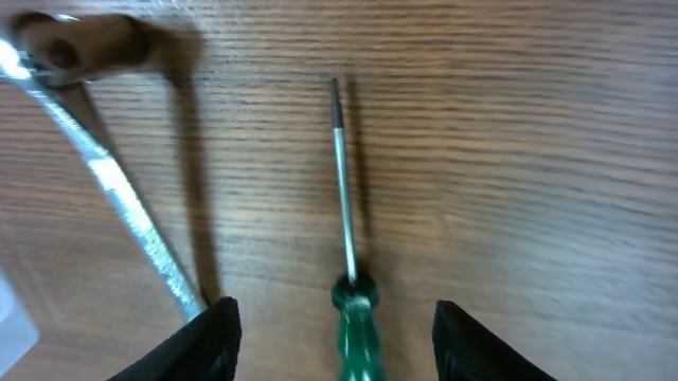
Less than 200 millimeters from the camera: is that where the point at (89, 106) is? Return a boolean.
True

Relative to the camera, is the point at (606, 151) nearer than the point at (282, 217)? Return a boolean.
True

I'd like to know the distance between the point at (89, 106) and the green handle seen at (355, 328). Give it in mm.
102

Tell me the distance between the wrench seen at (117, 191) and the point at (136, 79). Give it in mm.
36

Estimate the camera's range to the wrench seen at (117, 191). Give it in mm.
100

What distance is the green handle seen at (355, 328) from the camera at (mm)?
117

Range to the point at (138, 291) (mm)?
149

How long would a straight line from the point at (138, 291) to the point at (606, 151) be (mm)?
178

